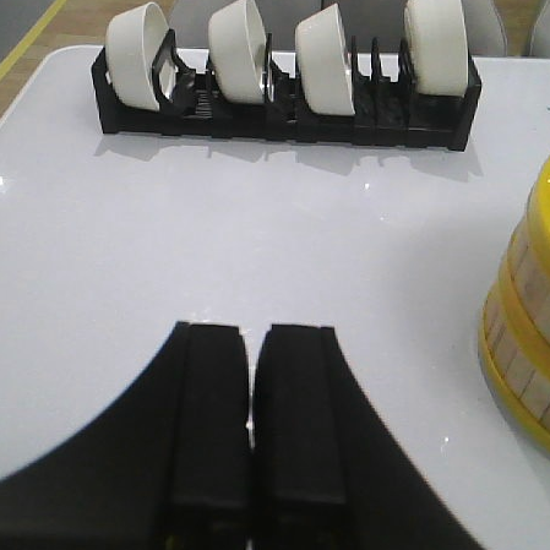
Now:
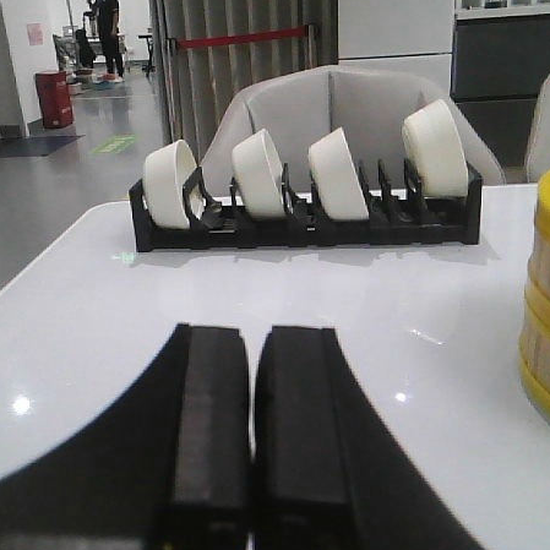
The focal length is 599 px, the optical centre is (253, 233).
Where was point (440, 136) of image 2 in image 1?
[444, 32]
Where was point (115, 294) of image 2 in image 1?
[81, 195]
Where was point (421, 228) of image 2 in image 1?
[408, 130]
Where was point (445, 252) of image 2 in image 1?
[428, 160]
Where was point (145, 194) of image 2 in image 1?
[109, 69]
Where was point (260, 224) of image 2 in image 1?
[236, 112]
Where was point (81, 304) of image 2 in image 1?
[45, 207]
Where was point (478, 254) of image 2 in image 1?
[462, 165]
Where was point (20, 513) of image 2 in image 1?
on the gripper
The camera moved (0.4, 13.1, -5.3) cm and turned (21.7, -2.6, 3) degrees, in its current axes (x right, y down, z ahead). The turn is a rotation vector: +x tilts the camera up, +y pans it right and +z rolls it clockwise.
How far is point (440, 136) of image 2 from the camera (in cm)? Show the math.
In image 1: (444, 32)
Lens distortion: small
With the camera's turn undone = (444, 32) rotated by (-21.7, 2.6, -3) degrees = (459, 255)
Parallax in y = 255 - 136 = 119 px
Pixels from centre = 255 - 233 = 22 px
Depth = (focal length · move down - pixels from centre · move ahead) / parallax = (599 · 13.1 - 22 · (-5.3)) / 119 = (7846.9 - (-116.6)) / 119 = 7963.5 / 119 = 66.9 cm
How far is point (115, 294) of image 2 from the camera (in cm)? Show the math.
In image 1: (81, 195)
Lens distortion: small
With the camera's turn undone = (81, 195) rotated by (-21.7, 2.6, -3) degrees = (107, 436)
Parallax in y = 436 - 294 = 142 px
Pixels from centre = 436 - 233 = 203 px
Depth = (focal length · move down - pixels from centre · move ahead) / parallax = (599 · 13.1 - 203 · (-5.3)) / 142 = (7846.9 - (-1075.9)) / 142 = 8922.8 / 142 = 62.8 cm
